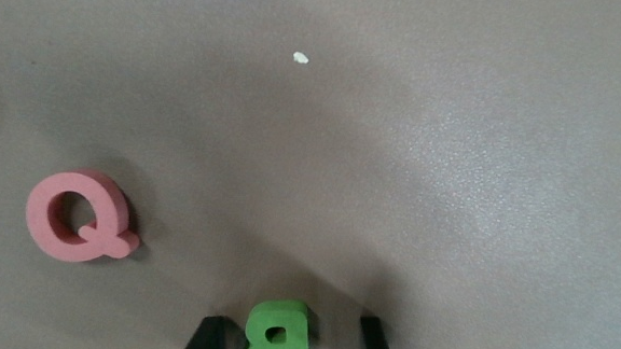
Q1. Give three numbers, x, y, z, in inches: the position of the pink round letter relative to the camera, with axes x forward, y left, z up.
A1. (5.7, 2.9, -0.7)

